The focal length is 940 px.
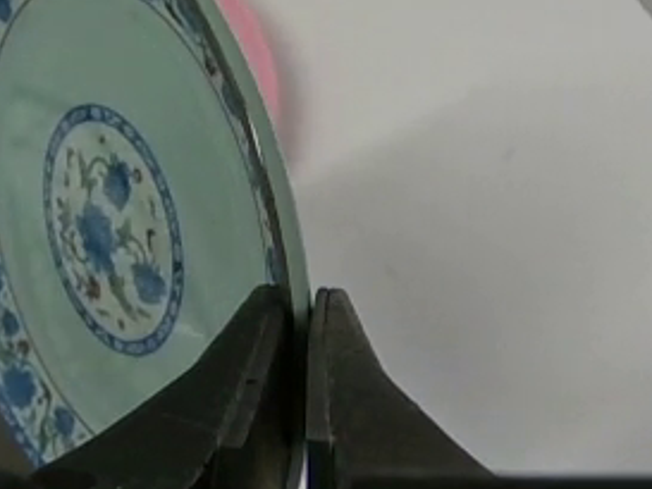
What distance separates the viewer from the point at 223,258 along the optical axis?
0.17m

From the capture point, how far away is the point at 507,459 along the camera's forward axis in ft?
1.38

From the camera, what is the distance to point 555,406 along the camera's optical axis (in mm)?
429

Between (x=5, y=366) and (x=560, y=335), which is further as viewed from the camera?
(x=560, y=335)

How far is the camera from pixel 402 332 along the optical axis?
44.0cm

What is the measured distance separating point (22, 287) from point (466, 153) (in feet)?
1.01

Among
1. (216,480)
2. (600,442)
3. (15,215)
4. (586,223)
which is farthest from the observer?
(586,223)

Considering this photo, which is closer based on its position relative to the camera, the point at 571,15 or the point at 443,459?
the point at 443,459

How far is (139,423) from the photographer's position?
0.302ft

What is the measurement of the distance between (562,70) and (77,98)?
360 millimetres

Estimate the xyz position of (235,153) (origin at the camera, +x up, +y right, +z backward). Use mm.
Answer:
(15, -15, -157)

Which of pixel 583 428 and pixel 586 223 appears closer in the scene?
pixel 583 428

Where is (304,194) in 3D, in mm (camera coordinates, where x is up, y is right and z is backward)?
(25, -10, -464)

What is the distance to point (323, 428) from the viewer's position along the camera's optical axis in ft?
0.30

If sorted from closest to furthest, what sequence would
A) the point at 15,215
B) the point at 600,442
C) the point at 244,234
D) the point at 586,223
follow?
the point at 244,234 → the point at 15,215 → the point at 600,442 → the point at 586,223

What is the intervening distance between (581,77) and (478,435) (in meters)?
0.19

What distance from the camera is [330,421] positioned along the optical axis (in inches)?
3.64

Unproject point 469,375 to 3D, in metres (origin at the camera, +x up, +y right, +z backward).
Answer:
(-0.060, 0.066, -0.433)

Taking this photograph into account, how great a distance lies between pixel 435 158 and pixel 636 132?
10.4 centimetres

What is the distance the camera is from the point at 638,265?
45.1 cm

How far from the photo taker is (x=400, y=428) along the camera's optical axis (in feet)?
0.30

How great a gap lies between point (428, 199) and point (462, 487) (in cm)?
43.2

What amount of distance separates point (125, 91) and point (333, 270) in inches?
11.32
